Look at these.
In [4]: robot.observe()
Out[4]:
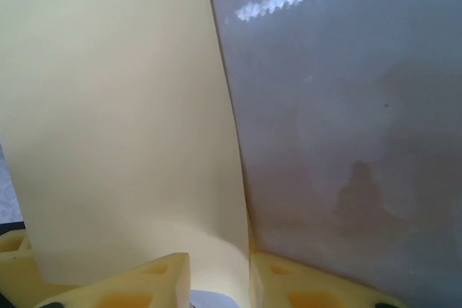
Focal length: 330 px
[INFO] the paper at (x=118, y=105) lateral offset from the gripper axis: left: 1.1 inches
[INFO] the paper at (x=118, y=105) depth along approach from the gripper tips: 0.7 inches
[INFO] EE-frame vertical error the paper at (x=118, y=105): up: 1.6 inches
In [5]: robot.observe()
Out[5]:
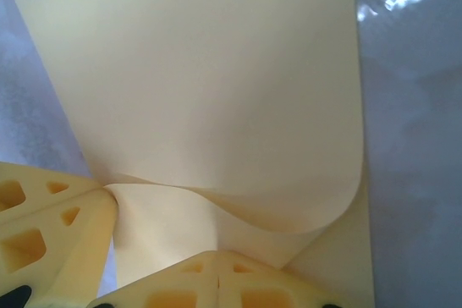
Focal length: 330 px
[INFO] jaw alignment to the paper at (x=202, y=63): left: 0.2 inches, up: 2.3 inches
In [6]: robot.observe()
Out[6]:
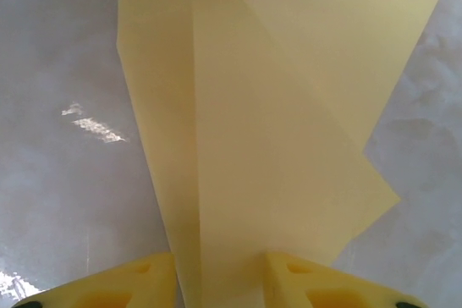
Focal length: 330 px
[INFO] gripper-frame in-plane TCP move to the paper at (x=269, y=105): right: 0.6 inches, up: 1.4 inches
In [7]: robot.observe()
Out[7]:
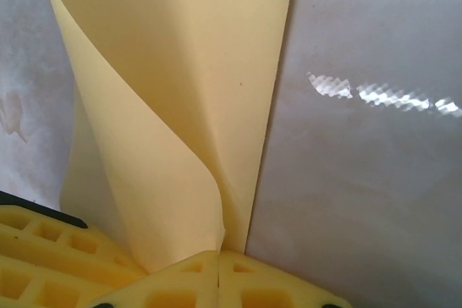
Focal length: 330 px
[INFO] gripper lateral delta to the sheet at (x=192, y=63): left: 0.3 inches
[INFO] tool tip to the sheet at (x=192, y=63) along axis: 0.7 inches
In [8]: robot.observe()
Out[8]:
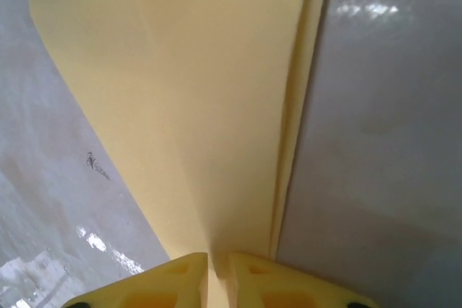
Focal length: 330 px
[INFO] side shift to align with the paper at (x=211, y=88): left: 0.1 inches
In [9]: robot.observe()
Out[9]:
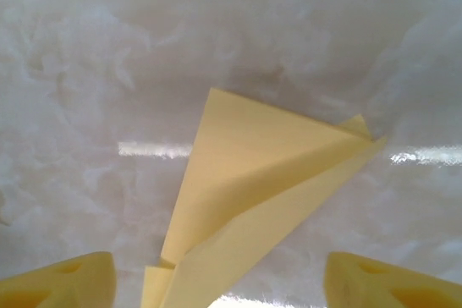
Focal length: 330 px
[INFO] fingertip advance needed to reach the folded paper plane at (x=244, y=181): 3.2 inches
